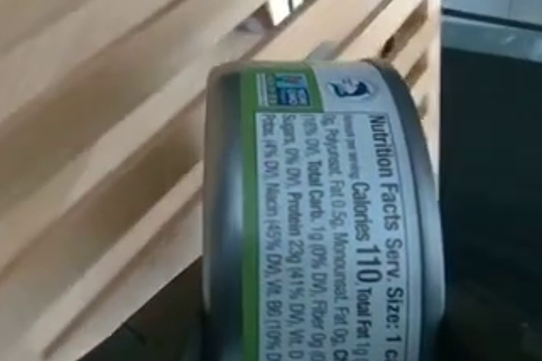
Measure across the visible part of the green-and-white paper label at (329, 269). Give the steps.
Physical size: about 2.5 cm
Opposite edges: (243, 269), (421, 269)
Apparent size = 421 - 243 = 178 px
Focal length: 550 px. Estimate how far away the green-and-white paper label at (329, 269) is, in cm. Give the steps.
Distance = focal length * physical size / apparent size = 550 * 2.5 / 178 = 7.7 cm
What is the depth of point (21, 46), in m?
0.107
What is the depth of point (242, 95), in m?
0.087
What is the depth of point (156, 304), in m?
0.080
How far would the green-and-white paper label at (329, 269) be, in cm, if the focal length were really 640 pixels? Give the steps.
Distance = focal length * physical size / apparent size = 640 * 2.5 / 178 = 9.0 cm
